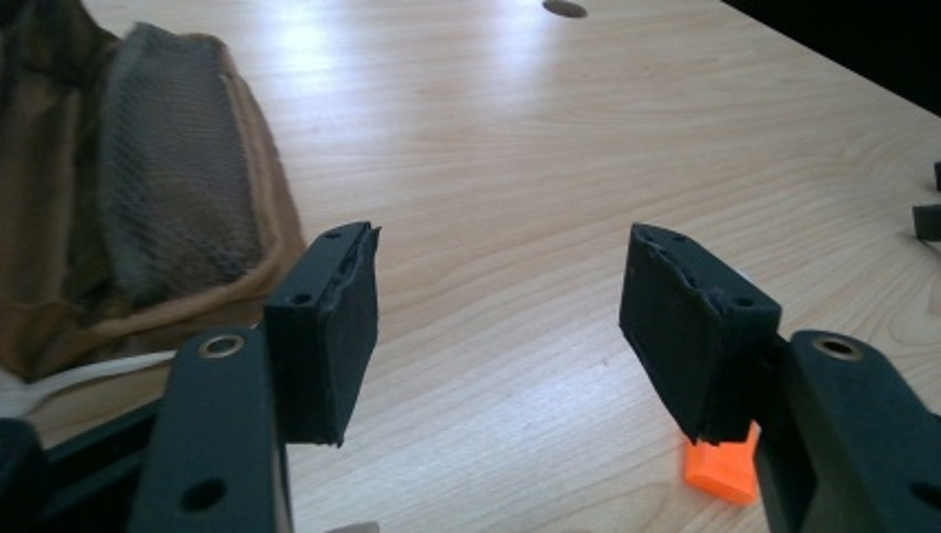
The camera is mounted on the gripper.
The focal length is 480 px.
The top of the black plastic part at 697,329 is 120 mm above the work surface.
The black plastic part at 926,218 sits 307 mm from the camera.
